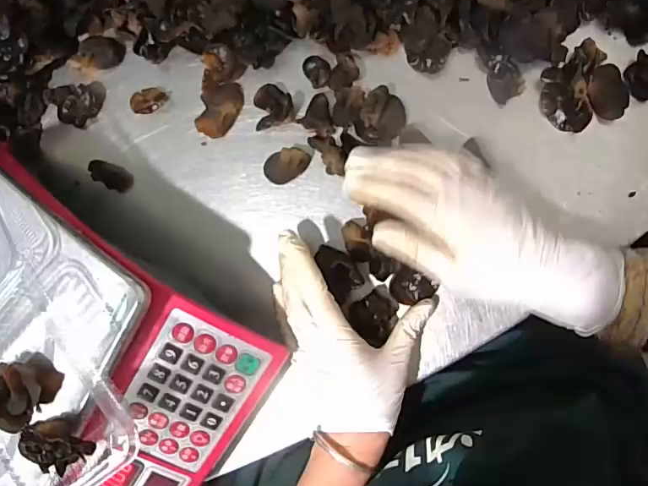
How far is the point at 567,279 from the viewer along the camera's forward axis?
299mm

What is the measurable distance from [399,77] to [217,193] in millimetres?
173

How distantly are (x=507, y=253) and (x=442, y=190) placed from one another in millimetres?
55

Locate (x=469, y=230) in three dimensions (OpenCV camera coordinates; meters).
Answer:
(0.087, -0.006, 0.299)

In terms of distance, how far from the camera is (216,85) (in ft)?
1.316

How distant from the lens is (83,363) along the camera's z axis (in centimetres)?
30.9

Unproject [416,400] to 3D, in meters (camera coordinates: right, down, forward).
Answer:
(0.079, 0.133, 0.420)

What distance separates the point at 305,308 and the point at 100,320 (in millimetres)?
137

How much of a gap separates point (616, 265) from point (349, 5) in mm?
265

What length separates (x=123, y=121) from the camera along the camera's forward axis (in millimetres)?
424

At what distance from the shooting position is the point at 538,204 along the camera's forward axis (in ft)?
1.196

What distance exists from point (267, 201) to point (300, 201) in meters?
0.027

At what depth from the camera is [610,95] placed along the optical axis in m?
0.346

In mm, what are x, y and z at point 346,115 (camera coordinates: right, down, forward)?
(17, -95, 381)

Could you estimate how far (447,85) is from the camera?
1.241 ft

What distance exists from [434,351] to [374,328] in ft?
0.172

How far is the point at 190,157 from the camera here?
1.366 feet

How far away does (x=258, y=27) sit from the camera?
389 mm
